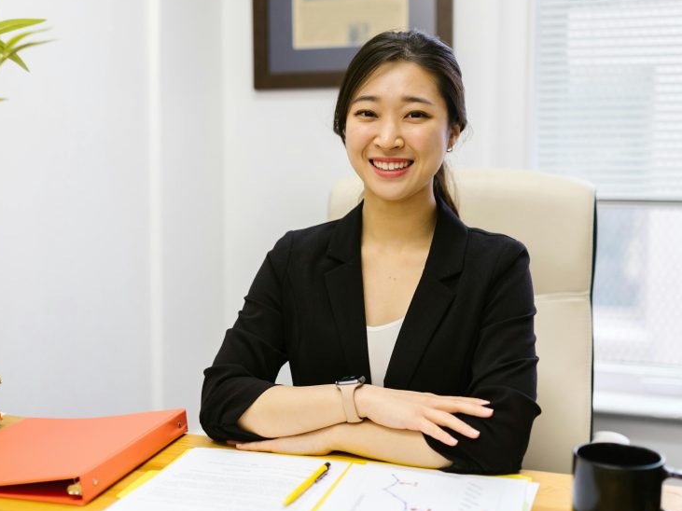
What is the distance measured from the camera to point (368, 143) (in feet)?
4.32

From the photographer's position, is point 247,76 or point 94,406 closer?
point 94,406

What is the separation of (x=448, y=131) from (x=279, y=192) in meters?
1.09

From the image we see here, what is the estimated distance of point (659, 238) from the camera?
7.26ft

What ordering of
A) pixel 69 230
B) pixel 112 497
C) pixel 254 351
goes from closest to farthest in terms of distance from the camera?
pixel 112 497
pixel 254 351
pixel 69 230

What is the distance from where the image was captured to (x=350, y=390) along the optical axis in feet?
3.64

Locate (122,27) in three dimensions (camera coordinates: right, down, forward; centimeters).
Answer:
(-53, -56, 191)

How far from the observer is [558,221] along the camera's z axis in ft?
5.17

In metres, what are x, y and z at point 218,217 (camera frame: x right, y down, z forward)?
(-0.38, -0.12, 2.42)

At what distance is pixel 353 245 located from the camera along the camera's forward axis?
136 centimetres

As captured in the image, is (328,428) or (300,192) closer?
(328,428)

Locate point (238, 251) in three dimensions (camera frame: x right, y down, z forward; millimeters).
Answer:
(-320, -13, 2449)

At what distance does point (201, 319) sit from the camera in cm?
232

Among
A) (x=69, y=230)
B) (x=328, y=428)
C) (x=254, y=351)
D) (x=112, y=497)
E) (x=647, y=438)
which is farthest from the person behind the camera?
(x=647, y=438)

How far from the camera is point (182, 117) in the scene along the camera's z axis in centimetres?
217

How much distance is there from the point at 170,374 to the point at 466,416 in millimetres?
1259

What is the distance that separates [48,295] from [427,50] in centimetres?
94

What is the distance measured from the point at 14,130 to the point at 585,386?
4.04 ft

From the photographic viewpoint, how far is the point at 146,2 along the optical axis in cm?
201

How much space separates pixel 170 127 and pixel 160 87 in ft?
0.37

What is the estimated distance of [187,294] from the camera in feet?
7.32

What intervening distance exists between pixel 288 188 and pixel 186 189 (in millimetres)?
326

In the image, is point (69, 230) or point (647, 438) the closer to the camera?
point (69, 230)
